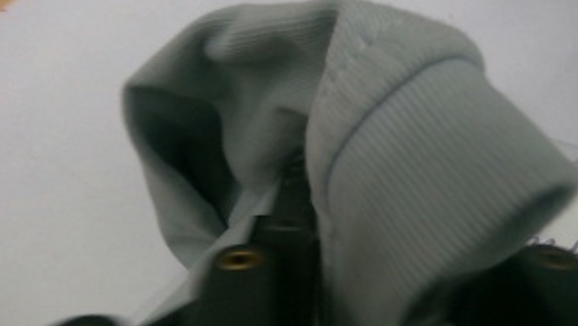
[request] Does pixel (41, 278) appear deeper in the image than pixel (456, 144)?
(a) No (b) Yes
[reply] b
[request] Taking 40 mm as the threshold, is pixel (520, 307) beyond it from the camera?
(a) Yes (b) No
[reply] a
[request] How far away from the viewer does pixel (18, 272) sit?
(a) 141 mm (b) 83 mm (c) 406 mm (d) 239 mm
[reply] d
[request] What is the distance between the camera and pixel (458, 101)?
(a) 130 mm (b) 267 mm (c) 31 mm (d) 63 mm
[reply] d
